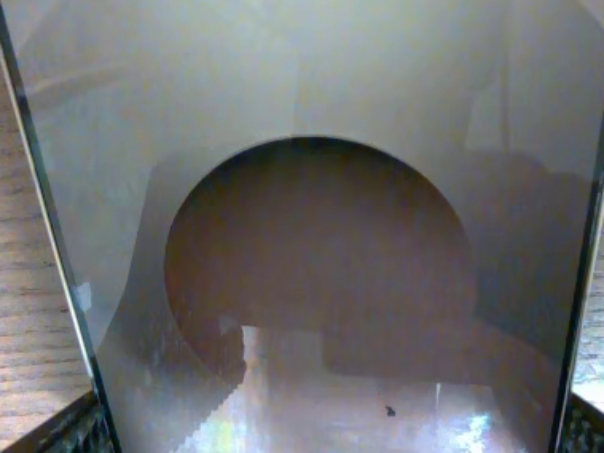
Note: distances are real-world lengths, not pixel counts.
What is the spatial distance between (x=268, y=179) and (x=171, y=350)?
0.033 metres

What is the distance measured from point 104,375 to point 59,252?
0.022 metres

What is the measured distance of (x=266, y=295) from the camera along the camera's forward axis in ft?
0.258

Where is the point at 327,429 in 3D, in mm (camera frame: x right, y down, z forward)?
(4, 34, 87)

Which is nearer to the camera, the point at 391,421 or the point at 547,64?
the point at 547,64

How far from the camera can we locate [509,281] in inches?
2.91

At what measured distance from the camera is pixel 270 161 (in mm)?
71

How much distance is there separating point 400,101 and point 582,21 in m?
0.024

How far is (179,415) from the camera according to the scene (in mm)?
88

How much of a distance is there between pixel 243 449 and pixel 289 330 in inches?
1.01

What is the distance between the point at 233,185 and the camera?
0.073m

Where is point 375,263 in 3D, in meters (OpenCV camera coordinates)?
(0.011, 0.005, 0.075)

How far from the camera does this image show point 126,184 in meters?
0.074

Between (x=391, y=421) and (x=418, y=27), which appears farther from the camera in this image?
(x=391, y=421)

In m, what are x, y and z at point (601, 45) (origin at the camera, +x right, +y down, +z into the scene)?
(0.037, -0.023, 0.062)

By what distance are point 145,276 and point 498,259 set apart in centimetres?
5.2

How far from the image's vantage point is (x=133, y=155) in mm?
73

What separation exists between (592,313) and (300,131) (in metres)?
0.058

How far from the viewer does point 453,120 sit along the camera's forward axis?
0.219ft

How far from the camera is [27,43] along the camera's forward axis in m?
0.068
